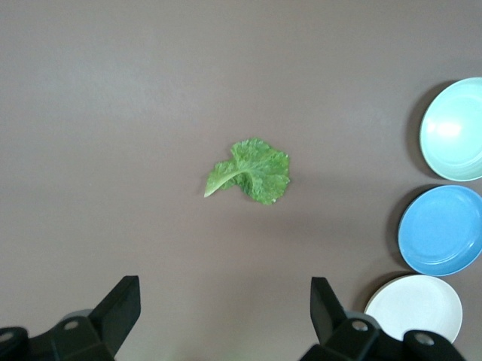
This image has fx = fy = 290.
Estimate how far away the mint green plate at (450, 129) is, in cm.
57.1
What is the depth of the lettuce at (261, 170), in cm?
55.3
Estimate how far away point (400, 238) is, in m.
0.60
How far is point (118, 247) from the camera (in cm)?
57.9
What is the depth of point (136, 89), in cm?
52.9
